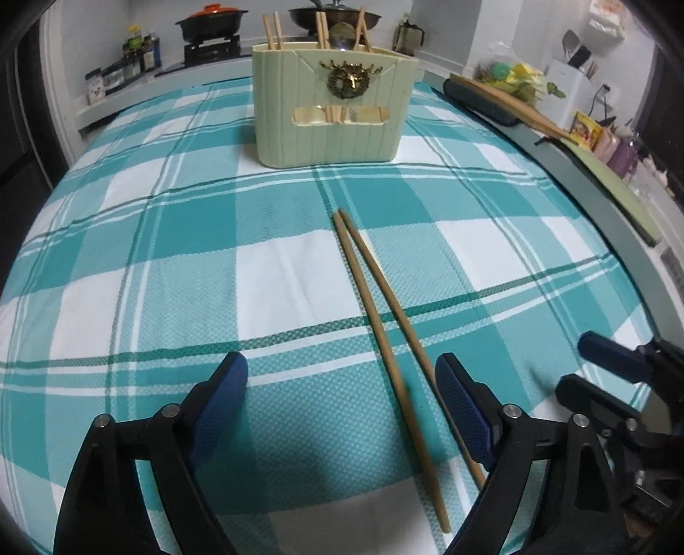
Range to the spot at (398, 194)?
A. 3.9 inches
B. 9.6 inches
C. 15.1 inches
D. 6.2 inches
B. 9.6 inches
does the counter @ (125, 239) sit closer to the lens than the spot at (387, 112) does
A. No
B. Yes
B. Yes
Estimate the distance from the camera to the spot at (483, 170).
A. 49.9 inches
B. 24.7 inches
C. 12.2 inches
C. 12.2 inches
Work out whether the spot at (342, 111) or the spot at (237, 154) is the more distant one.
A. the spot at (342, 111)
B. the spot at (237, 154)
B. the spot at (237, 154)
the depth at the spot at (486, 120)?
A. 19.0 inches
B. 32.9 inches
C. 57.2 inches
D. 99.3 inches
A. 19.0 inches
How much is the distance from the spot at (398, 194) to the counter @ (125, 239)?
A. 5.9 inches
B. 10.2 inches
B. 10.2 inches
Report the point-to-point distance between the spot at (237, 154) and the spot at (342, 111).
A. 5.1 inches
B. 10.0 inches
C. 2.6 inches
A. 5.1 inches
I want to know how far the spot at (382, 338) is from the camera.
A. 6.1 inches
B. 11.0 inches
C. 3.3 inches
A. 6.1 inches
